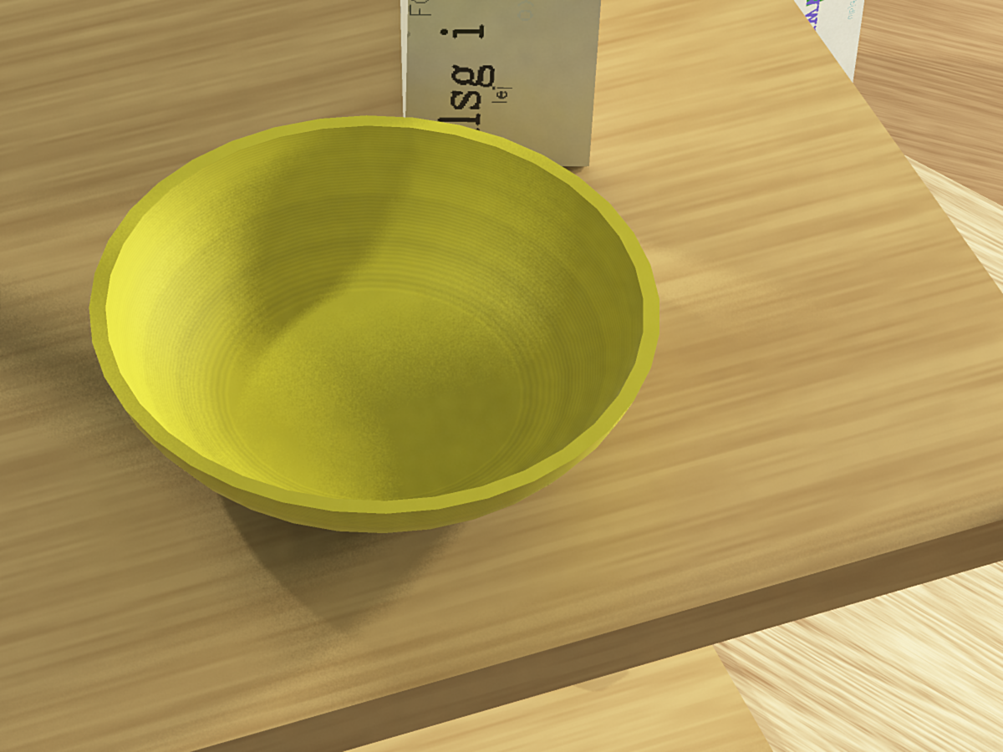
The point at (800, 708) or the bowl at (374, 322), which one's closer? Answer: The bowl at (374, 322).
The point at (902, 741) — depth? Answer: 89.6 cm.
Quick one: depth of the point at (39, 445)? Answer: 64.6 cm.
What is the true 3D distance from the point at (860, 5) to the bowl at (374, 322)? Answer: 38.3 cm.
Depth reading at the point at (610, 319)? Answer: 65.0 cm.
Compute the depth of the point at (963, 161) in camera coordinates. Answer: 105.8 cm.
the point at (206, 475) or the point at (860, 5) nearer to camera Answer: The point at (206, 475).
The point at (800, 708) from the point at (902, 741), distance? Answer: 2.8 cm.
